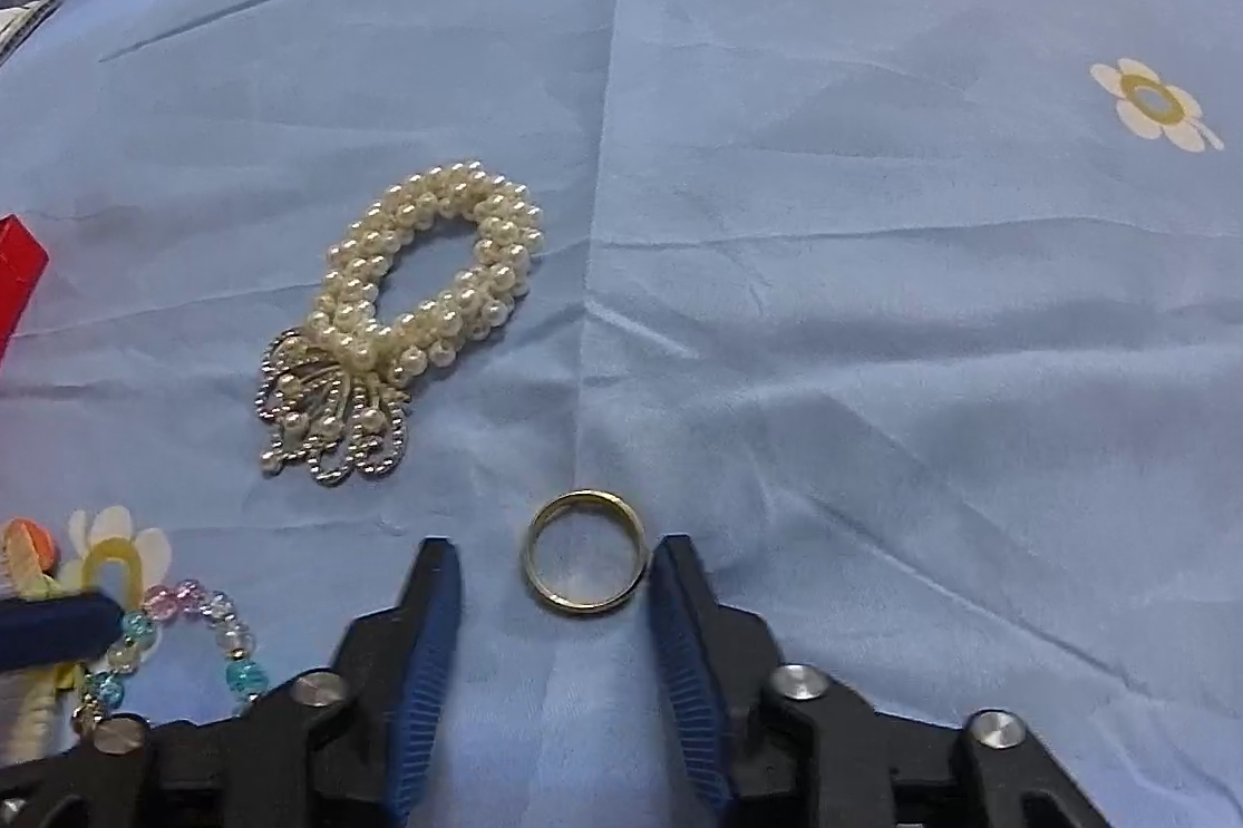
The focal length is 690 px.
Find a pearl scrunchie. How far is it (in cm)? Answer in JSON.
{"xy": [340, 373], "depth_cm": 15.2}
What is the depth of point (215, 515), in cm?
14.5
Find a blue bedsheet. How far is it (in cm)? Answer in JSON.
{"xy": [1033, 393], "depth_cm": 11.3}
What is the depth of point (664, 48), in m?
0.193
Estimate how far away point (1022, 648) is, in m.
0.091
